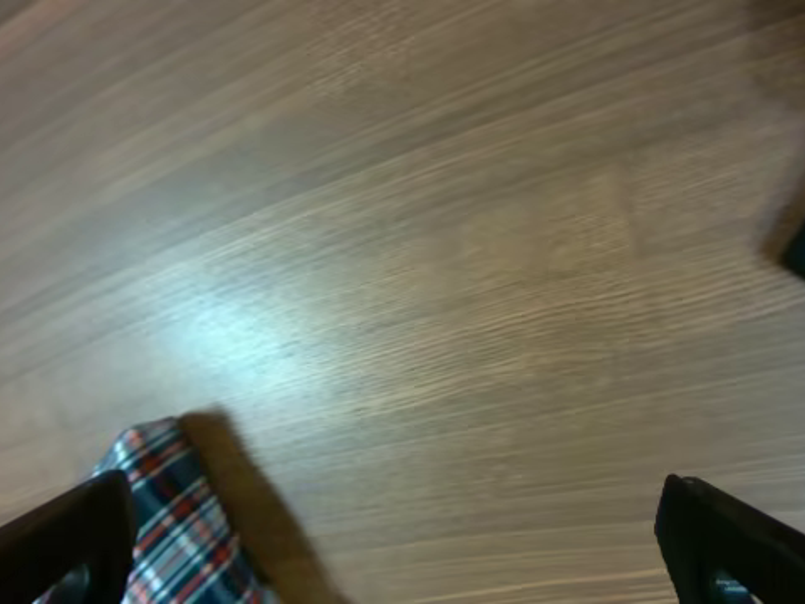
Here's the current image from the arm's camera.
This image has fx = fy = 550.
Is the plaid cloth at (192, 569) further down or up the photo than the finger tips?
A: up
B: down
B: down
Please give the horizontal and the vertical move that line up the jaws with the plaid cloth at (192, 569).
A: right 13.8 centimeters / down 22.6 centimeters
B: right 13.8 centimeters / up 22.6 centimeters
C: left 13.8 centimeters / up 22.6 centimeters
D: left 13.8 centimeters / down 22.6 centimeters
D: left 13.8 centimeters / down 22.6 centimeters
